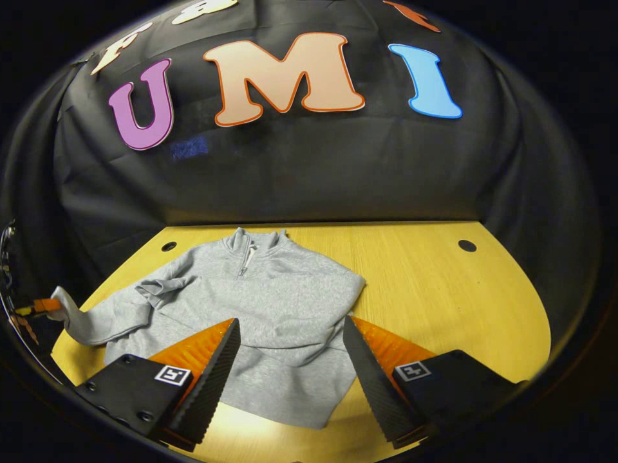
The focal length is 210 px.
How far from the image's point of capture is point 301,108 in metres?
0.430

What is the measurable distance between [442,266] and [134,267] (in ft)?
2.677

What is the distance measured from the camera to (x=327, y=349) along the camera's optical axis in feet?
0.827

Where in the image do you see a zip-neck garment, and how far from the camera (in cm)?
(264, 315), 29.8 cm

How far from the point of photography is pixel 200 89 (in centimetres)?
36.8

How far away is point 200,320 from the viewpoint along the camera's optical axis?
0.949 feet

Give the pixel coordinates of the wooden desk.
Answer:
(444, 302)

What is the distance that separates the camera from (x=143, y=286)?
31.0cm

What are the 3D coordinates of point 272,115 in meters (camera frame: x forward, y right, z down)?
(0.439, -0.084, -0.332)

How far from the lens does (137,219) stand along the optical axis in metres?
0.594

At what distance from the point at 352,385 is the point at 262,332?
0.154 m

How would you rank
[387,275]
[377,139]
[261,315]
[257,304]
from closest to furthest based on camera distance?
[261,315] → [257,304] → [387,275] → [377,139]

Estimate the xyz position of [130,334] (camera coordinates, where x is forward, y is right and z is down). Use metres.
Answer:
(0.222, -0.320, 0.213)

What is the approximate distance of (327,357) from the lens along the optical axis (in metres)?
0.241

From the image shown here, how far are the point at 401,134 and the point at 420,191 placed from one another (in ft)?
0.624

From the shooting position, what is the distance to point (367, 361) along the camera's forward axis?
0.287ft

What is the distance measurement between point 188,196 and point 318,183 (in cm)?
40.4

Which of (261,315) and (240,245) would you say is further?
(240,245)

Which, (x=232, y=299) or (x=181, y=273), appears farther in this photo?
(x=181, y=273)
